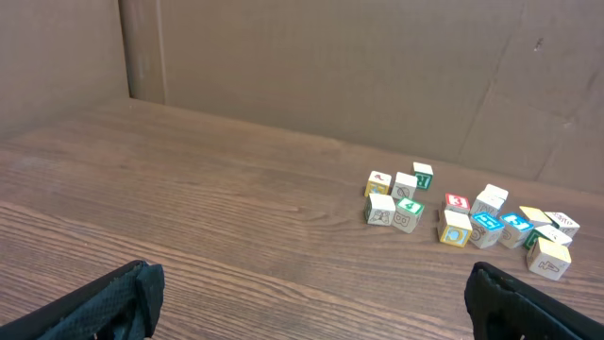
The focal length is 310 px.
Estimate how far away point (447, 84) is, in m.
0.55
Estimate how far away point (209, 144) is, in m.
0.54
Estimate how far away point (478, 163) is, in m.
0.59
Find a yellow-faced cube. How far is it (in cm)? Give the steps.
Location: (456, 226)
Endpoints: (451, 245), (458, 212)
Size in the image = √((458 − 451)² + (245 − 212)²) = 34 px
Real size ≈ 4.2 cm
Distance = focal length × real size / size in the image = 310 × 4.2 / 34 = 38.3 cm
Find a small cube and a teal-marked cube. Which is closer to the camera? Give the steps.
Small cube: pixel (548, 256), depth ≈ 34.3 cm
Teal-marked cube: pixel (422, 169), depth ≈ 48.8 cm
Comparison: 34.3 < 48.8
Answer: small cube
